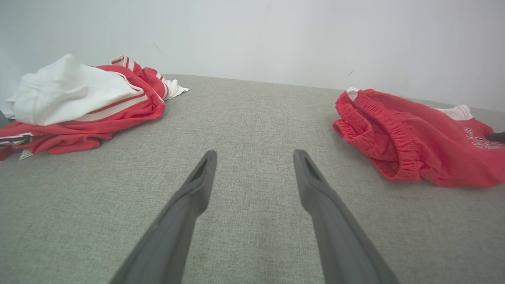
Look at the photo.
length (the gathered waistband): 122 mm
